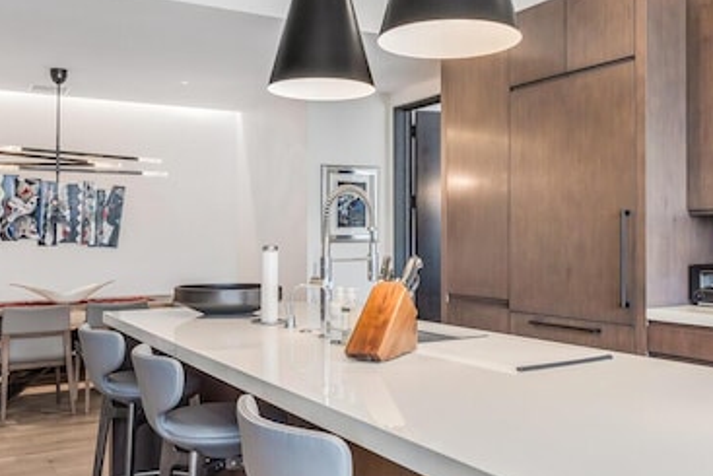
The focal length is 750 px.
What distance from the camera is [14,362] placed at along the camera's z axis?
517 cm

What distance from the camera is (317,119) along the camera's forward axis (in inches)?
243

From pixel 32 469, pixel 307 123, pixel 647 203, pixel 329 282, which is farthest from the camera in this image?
pixel 307 123

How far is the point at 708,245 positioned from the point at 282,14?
99.8 inches

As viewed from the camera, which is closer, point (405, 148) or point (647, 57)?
point (647, 57)

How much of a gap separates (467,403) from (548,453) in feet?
1.22

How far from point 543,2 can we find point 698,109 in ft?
3.29

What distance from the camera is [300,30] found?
263 cm

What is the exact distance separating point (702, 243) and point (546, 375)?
85.7 inches

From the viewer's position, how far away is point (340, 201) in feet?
21.2

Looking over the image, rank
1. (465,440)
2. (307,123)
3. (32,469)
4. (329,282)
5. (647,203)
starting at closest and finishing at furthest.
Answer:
(465,440) < (329,282) < (647,203) < (32,469) < (307,123)

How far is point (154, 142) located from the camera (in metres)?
7.20

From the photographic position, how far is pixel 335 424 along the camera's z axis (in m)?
1.44

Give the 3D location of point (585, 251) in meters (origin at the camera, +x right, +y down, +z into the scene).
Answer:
(1.12, 0.07, 3.62)

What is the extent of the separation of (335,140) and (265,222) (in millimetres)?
1220

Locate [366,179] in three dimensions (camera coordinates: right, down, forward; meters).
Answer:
(0.08, -0.49, 6.31)

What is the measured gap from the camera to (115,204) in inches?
275

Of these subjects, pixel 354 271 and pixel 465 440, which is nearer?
pixel 465 440

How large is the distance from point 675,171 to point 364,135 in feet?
10.8

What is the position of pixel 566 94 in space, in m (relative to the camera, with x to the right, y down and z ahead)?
(1.05, -0.72, 3.73)

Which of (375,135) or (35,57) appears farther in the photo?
(375,135)

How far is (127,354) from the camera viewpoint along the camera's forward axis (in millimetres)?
3215

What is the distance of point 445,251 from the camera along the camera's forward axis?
4.59 m
